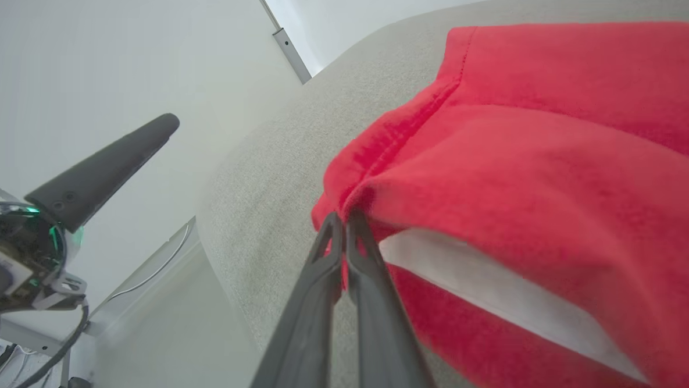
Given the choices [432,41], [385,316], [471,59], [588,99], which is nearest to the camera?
[385,316]

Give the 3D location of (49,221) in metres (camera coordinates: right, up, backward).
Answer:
(-0.147, -0.014, -0.141)

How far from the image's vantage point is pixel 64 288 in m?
0.157

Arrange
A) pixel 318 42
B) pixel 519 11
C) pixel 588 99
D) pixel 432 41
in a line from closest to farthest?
pixel 588 99
pixel 519 11
pixel 432 41
pixel 318 42

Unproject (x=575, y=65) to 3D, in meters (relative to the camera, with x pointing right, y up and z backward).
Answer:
(0.109, 0.061, -0.132)

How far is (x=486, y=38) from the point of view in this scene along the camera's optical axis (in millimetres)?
174

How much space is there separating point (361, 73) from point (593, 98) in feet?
0.896

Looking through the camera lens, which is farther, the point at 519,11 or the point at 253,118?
the point at 253,118

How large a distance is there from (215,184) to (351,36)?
0.662 m

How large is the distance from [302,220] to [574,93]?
18.4cm

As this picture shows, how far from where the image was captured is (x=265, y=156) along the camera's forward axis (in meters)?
0.351

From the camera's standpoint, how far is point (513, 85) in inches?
5.93

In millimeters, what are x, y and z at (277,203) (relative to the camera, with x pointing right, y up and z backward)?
(-62, -9, -266)

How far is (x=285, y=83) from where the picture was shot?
1.119 m

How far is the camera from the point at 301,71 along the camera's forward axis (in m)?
1.129

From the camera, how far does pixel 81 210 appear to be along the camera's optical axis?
5.78 inches

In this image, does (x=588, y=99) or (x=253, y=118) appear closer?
(x=588, y=99)

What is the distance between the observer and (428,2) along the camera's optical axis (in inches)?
24.23

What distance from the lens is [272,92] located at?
110.2 centimetres

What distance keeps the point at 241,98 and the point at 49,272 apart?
100.4cm

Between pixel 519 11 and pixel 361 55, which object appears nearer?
pixel 519 11

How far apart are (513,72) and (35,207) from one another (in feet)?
0.829

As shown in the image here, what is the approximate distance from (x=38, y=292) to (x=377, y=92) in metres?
0.287
